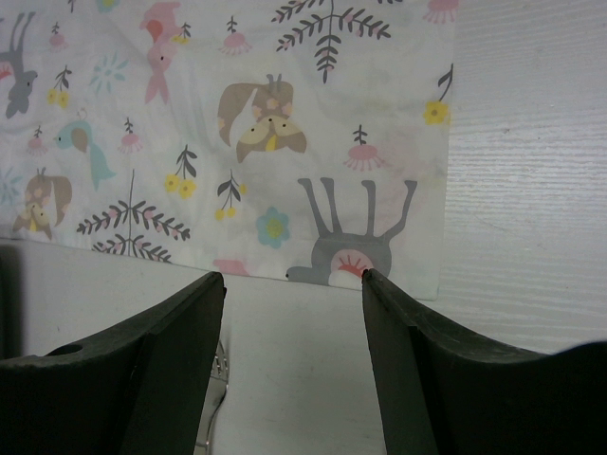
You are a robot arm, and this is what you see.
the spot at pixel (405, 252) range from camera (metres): 0.220
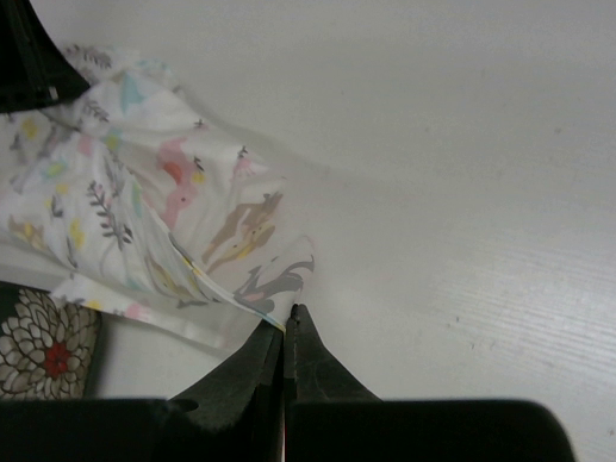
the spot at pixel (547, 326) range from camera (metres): 0.278
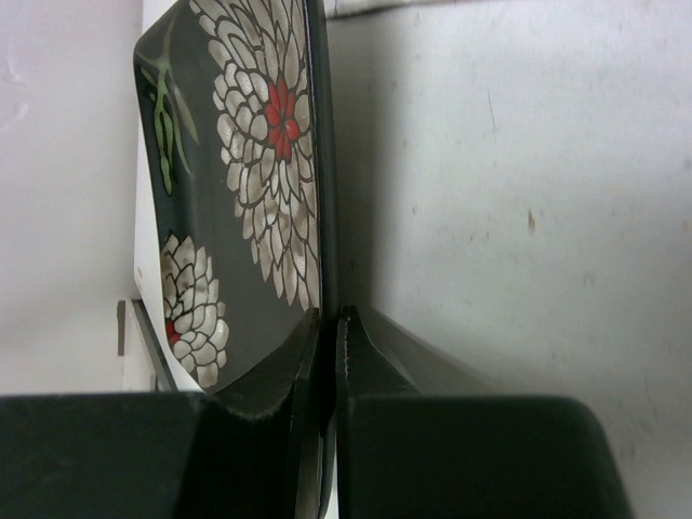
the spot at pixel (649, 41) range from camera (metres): 0.074
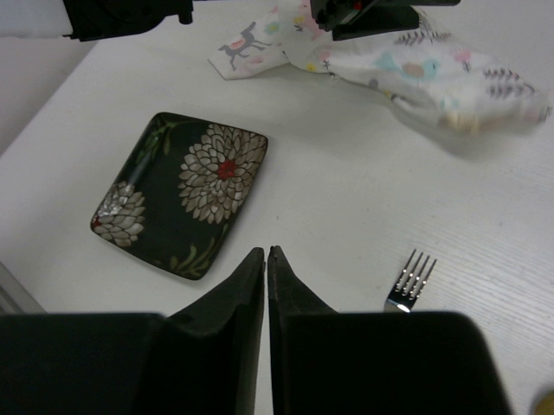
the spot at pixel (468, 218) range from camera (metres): 0.331
